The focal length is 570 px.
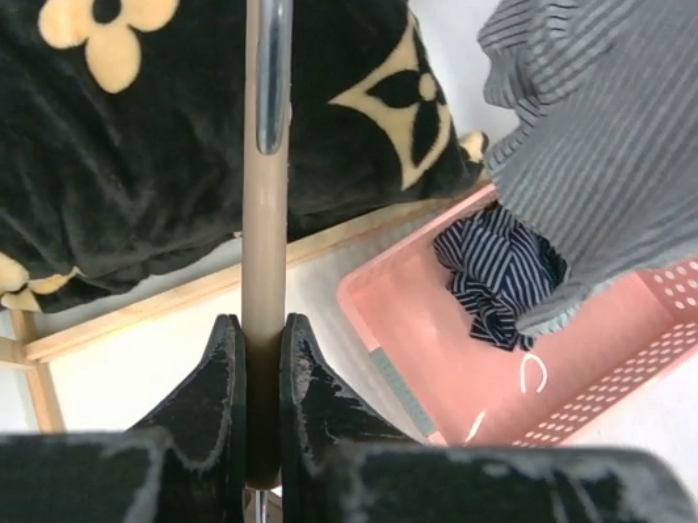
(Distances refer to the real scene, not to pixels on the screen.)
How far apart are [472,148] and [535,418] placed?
262mm

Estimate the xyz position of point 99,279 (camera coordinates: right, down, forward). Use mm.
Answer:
(-234, 17, 506)

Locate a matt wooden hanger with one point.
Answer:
[264,251]

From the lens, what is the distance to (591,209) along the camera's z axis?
1.037 feet

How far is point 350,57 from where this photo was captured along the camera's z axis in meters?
0.422

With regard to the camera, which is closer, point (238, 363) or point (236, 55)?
point (238, 363)

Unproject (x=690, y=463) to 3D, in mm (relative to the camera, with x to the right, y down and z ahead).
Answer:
(311, 186, 567)

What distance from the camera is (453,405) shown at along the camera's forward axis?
0.553 meters

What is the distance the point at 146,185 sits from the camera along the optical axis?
41.6 cm

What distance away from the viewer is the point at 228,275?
526 mm

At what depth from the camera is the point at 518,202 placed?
0.363 m

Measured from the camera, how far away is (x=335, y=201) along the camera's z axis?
492 mm

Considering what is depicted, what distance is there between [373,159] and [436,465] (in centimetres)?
42.7

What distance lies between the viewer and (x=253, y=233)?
0.383ft

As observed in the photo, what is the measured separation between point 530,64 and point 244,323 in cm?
27.7

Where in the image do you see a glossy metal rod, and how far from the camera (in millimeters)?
(266, 53), 105 millimeters

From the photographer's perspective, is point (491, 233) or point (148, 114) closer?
point (148, 114)

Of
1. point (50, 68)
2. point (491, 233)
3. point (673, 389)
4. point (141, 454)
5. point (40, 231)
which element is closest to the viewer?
point (141, 454)

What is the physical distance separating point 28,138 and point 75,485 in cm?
42.0
